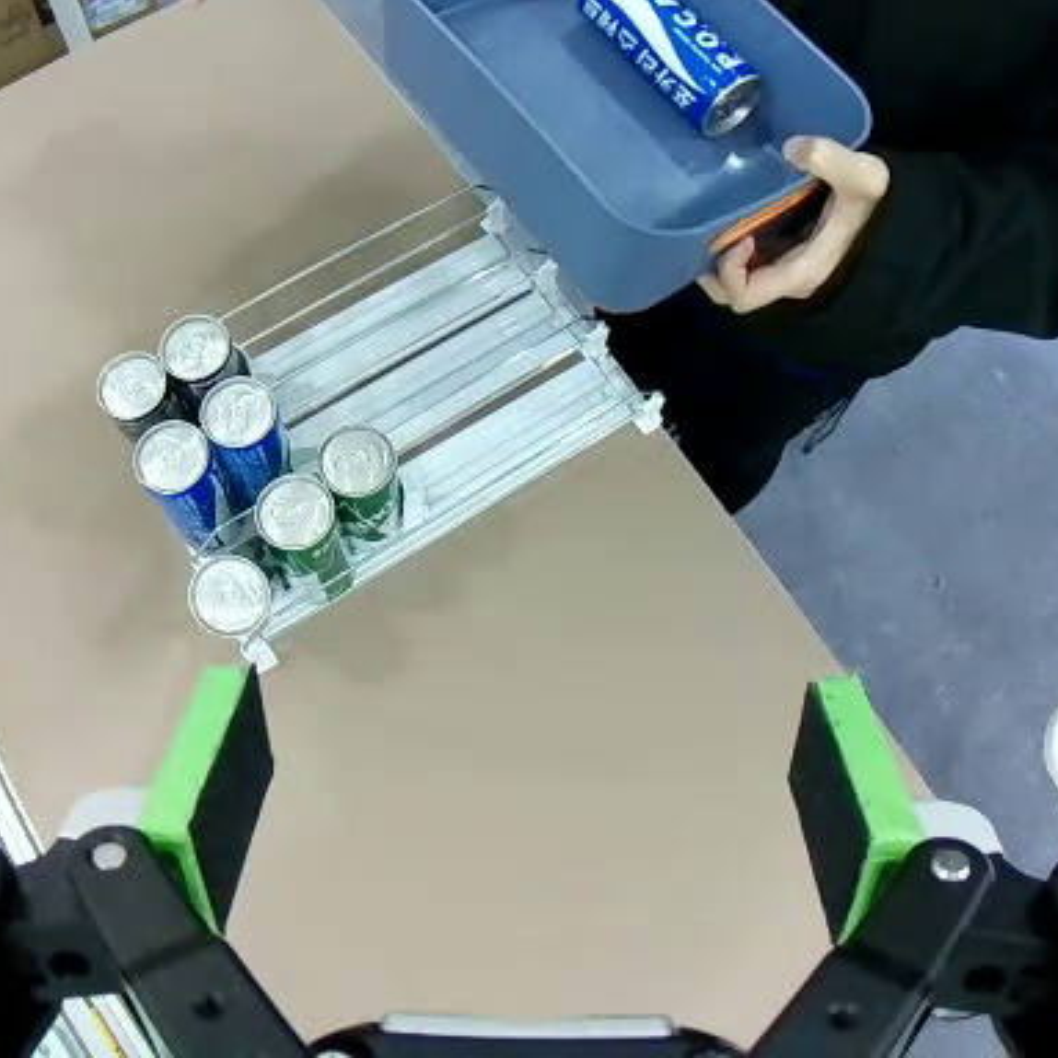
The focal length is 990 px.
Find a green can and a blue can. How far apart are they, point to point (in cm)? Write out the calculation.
Green can: at (299, 517), depth ≈ 62.1 cm
Blue can: at (631, 6), depth ≈ 59.9 cm
Difference across the image ≈ 39.1 cm
Depth difference = 62.1 - 59.9 = 2.2 cm
Straight-line distance = √(difference across the image² + depth difference²) = √(39.1² + 2.2²) = 39.2 cm
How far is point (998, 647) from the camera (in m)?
1.693
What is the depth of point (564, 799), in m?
0.691
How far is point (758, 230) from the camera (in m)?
0.544
